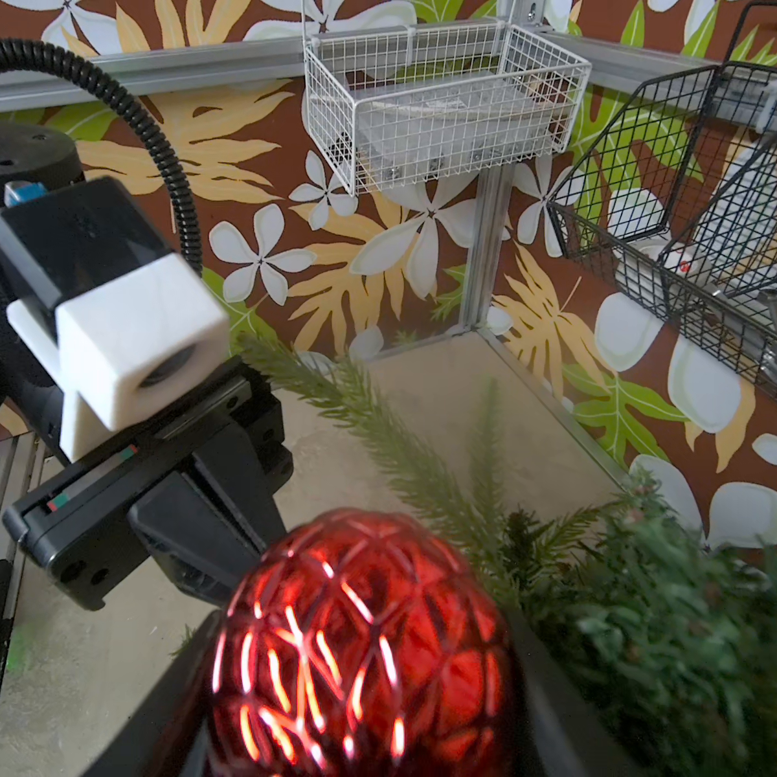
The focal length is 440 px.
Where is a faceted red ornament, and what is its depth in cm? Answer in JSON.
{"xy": [360, 662], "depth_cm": 6.2}
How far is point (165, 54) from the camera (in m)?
0.42
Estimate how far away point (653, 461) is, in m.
0.54
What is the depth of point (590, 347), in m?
0.59
